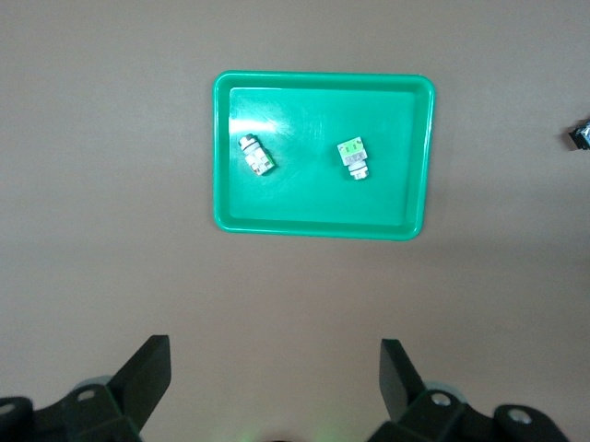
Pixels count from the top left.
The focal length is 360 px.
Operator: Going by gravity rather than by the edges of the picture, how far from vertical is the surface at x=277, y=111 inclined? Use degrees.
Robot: around 89°
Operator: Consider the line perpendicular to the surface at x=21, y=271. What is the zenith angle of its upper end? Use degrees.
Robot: around 0°
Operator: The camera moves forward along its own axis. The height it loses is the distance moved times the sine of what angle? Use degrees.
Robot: around 79°
